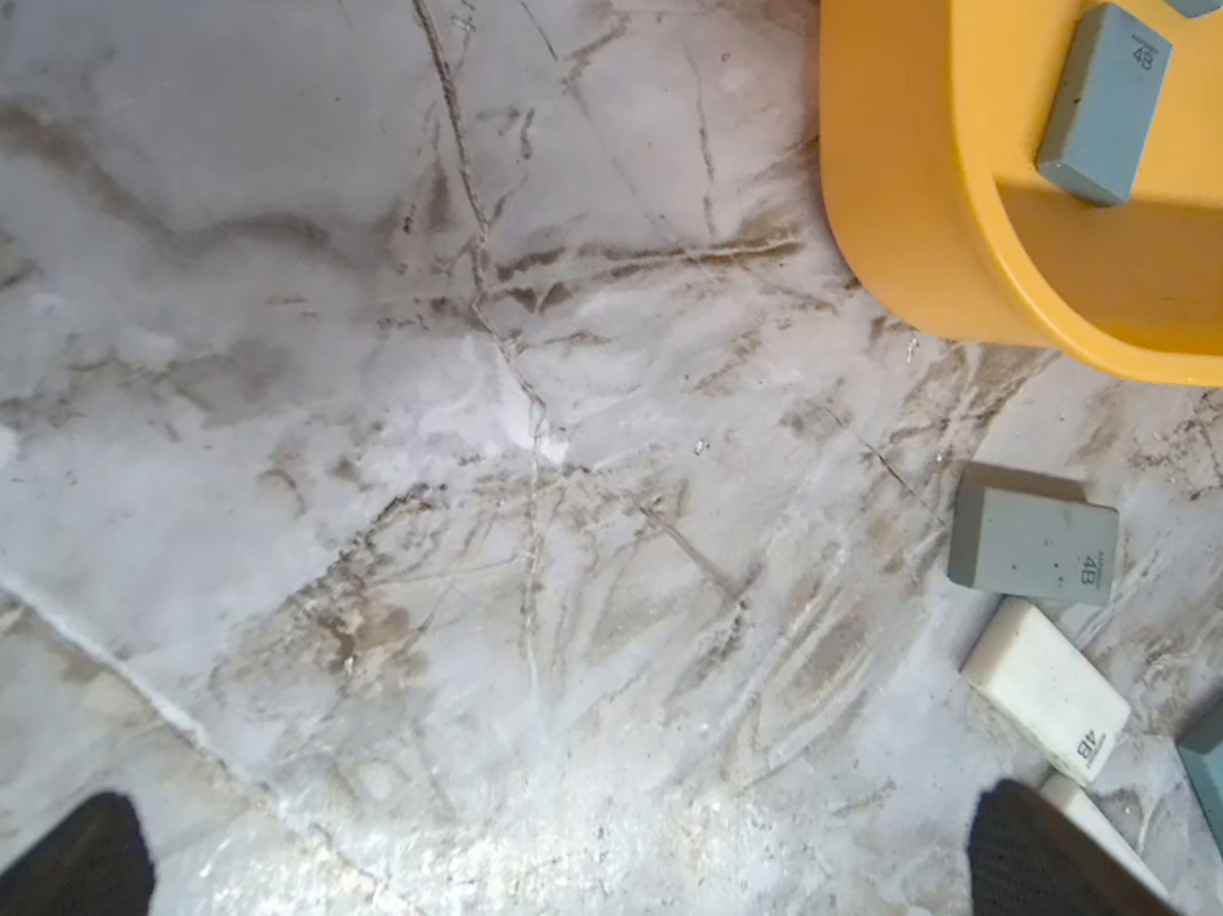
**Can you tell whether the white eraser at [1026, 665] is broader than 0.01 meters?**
Yep.

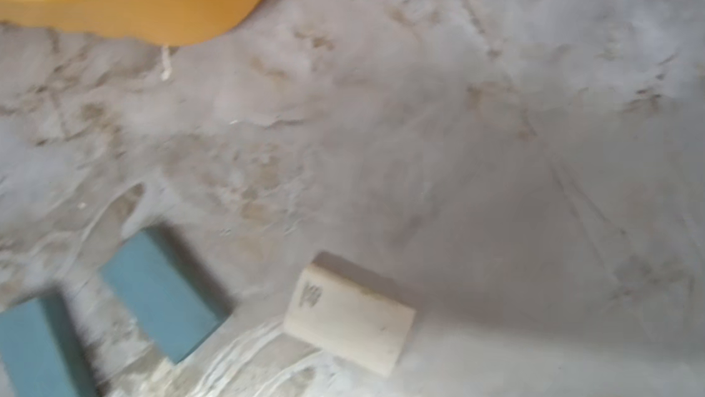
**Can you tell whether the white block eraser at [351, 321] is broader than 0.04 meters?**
Nope.

